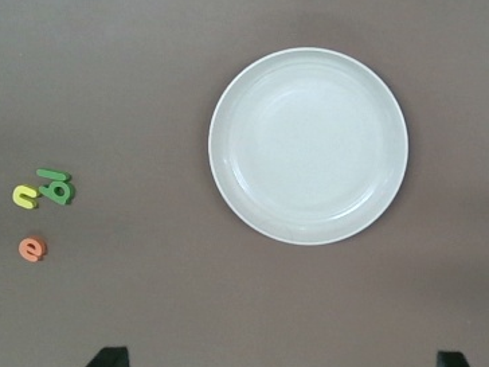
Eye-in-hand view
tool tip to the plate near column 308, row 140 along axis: 380 millimetres
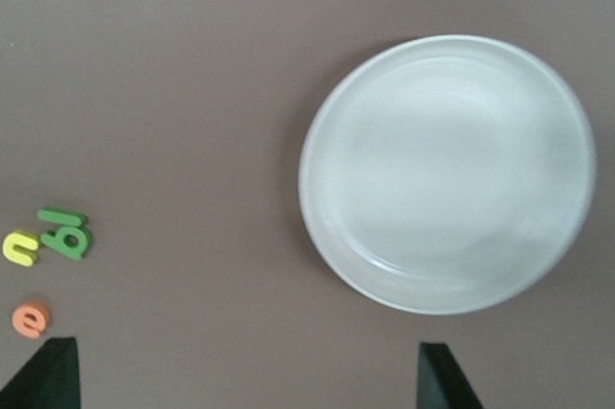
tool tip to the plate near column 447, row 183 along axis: 250 millimetres
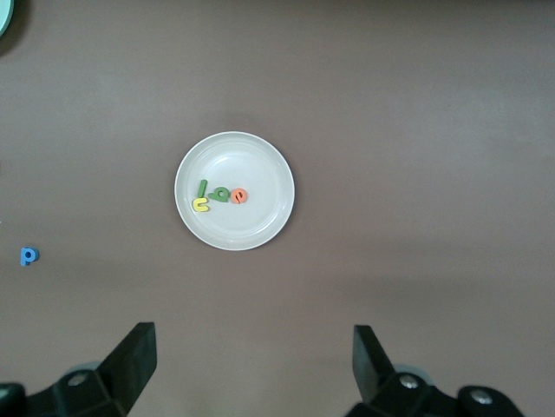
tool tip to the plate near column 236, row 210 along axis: 423 millimetres
